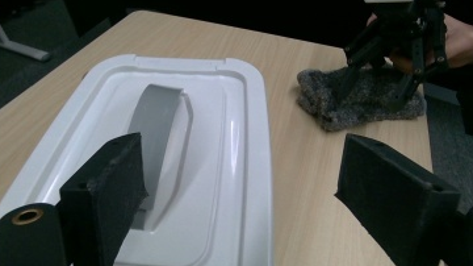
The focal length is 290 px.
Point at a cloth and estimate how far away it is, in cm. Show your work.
Position in the image: (364, 108)
Endpoints: (359, 70), (362, 124)
Span in the image = √((362 - 359)² + (124 - 70)²) = 54 px
Real span ≈ 7.7 cm
Distance from the camera = focal length × real span / span in the image = 290 × 7.7 / 54 = 41.4 cm
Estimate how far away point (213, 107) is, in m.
0.240
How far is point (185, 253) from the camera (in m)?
0.158
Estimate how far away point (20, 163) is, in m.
0.363
